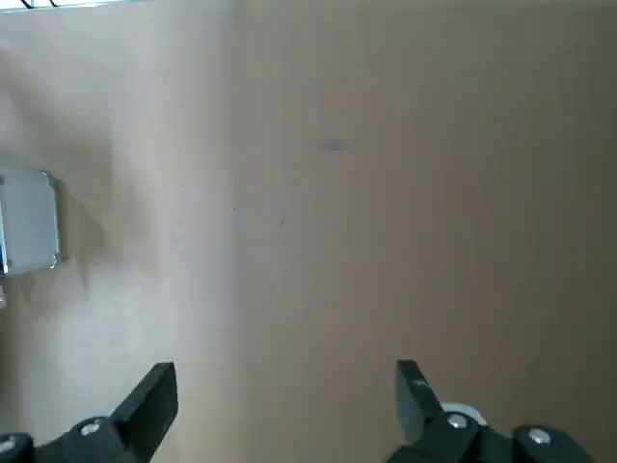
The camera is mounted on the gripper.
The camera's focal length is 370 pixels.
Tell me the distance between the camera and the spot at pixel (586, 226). The camera is 24.0 in from the spot at pixel (586, 226).
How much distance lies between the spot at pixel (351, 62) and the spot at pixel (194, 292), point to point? Close to 18.4 in.
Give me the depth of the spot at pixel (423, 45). Close to 23.7 in.
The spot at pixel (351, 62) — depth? The camera is 23.9 in from the spot at pixel (351, 62).
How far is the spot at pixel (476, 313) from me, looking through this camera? The camera is 24.7 in from the spot at pixel (476, 313).
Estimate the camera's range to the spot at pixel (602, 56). Depth: 23.3 in.
